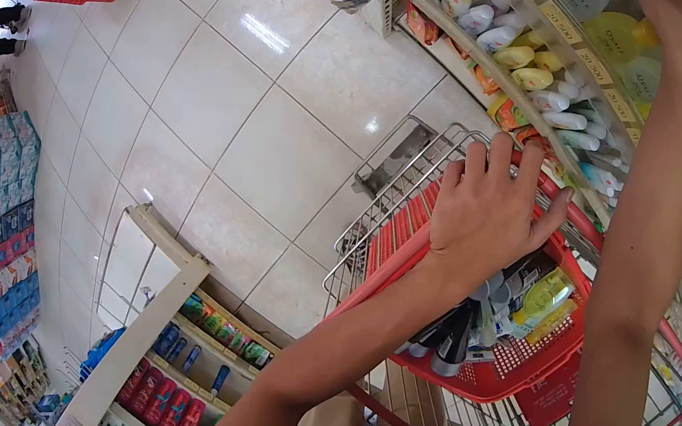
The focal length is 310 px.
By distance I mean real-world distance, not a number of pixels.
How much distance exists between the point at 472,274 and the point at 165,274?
1.040 meters

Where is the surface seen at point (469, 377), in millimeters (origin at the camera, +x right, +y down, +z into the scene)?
(231, 319, 497)

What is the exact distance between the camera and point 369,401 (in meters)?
0.326

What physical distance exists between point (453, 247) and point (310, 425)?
446 millimetres

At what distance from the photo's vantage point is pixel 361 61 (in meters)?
0.850

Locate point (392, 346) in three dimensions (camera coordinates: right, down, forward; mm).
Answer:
(43, 122, 263)

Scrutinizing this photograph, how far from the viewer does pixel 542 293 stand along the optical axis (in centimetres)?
40.5

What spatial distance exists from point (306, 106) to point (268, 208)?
1.160 ft

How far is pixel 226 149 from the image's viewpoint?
97.8 cm

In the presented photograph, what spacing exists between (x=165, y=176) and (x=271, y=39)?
60.7 centimetres

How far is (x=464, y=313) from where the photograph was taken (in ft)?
1.164

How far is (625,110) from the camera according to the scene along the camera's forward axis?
0.227 m

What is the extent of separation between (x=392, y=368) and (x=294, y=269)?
0.547m

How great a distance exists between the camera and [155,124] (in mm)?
956

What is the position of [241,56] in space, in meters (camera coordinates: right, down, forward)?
(-0.335, -0.487, 0.872)

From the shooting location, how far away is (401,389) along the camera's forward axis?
1.994 ft

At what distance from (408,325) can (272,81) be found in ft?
2.826

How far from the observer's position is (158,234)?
102.1cm
